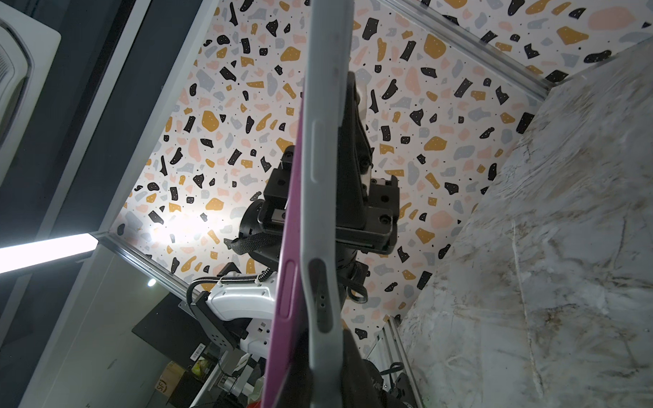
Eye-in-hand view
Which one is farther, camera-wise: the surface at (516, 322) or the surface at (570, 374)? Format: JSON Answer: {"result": "surface at (516, 322)"}
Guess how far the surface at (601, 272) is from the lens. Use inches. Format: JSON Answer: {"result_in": 11.4}
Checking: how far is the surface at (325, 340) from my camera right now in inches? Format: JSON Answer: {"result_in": 2.7}
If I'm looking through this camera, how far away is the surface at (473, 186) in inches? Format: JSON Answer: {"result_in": 27.4}
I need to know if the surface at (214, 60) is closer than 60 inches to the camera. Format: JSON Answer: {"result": true}
